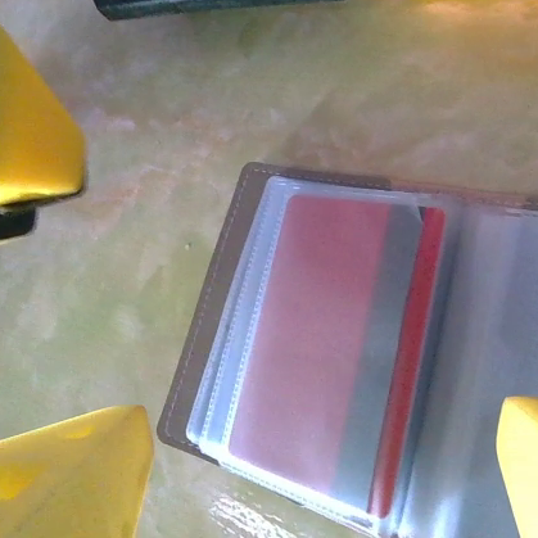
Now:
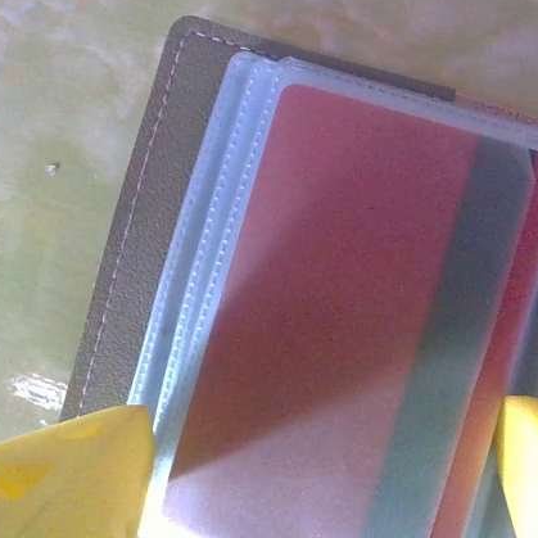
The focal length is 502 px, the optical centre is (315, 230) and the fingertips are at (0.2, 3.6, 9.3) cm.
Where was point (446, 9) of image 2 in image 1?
[391, 131]
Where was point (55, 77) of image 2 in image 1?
[192, 200]
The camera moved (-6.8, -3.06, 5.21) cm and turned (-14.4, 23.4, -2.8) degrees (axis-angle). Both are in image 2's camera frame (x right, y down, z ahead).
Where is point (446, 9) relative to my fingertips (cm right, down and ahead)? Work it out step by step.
Same point in image 1: (391, 131)
Lens distortion: small
Corrected for the turn = (391, 131) rotated by (14.4, -23.4, 2.8) degrees = (188, -17)
Disparity in x = 188 − 446 = -258 px
Pixels from centre = 188 − 315 = -127 px
Depth = (focal length × move right − pixels from centre × move ahead) / disparity = (502 × (-6.8) − (-127) × 5.21) / (-258) = (-3413.6 − (-661.67)) / (-258) = -2751.93 / (-258) = 10.7 cm
Right of the camera = (x − centre x) × depth / focal length = (446 − 315) × 10.7 / 502 = 2.8 cm
Down from the camera = (y − centre y) × depth / focal length = (9 − 230) × 10.7 / 502 = -4.7 cm
From the fingertips = (right, down, depth) − fingertips = (2.8, -4.7, 10.7) − (0.2, 3.6, 9.3) = (2.6, -8.3, 1.4) cm
Between the fingers? no
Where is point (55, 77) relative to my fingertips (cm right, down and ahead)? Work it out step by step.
Same point in image 1: (192, 200)
Lens distortion: small
Corrected for the turn = (192, 200) rotated by (14.4, -23.4, 2.8) degrees = (-77, 30)
Disparity in x = -77 − 55 = -132 px
Pixels from centre = -77 − 315 = -392 px
Depth = (focal length × move right − pixels from centre × move ahead) / disparity = (502 × (-6.8) − (-392) × 5.21) / (-132) = (-3413.6 − (-2042.32)) / (-132) = -1371.28 / (-132) = 10.4 cm
Right of the camera = (x − centre x) × depth / focal length = (55 − 315) × 10.4 / 502 = -5.4 cm
Down from the camera = (y − centre y) × depth / focal length = (77 − 230) × 10.4 / 502 = -3.2 cm
From the fingertips = (right, down, depth) − fingertips = (-5.4, -3.2, 10.4) − (0.2, 3.6, 9.3) = (-5.6, -6.8, 1.1) cm
Between the fingers? no
